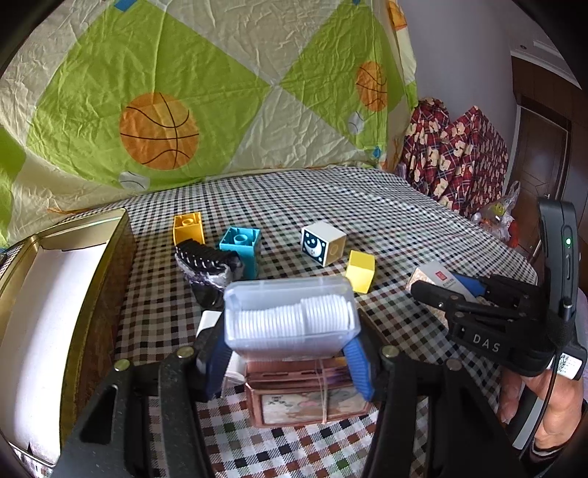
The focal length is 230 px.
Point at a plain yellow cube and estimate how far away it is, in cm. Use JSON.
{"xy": [361, 270], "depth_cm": 19.5}
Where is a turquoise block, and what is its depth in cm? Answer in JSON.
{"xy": [240, 246], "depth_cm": 19.0}
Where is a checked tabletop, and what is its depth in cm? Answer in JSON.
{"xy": [330, 206], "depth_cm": 37.7}
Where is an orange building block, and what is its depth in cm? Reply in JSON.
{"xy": [187, 227], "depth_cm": 21.5}
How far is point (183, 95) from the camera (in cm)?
30.6
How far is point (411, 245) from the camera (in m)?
0.286
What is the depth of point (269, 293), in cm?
8.2
